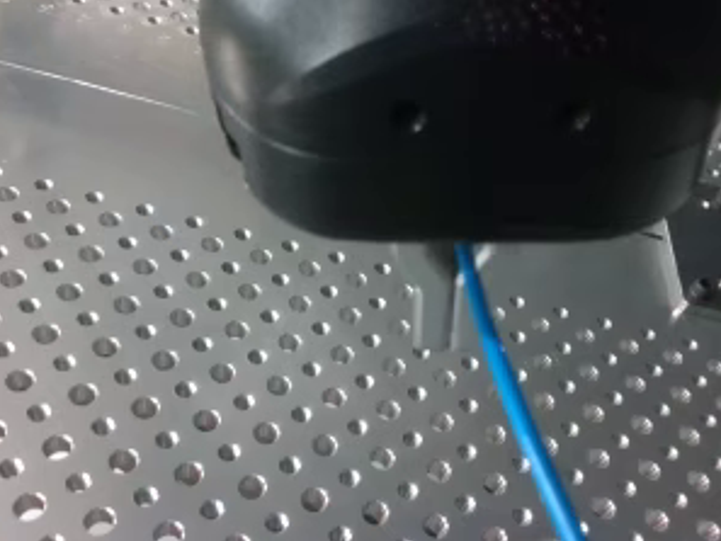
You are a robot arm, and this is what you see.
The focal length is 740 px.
The spot at column 661, row 282 sits 343 mm from the camera.
Relative to the camera, the spot at column 88, row 321 sits at a depth of 267 mm.
Looking through the camera, the spot at column 719, row 372 is about 312 mm away.
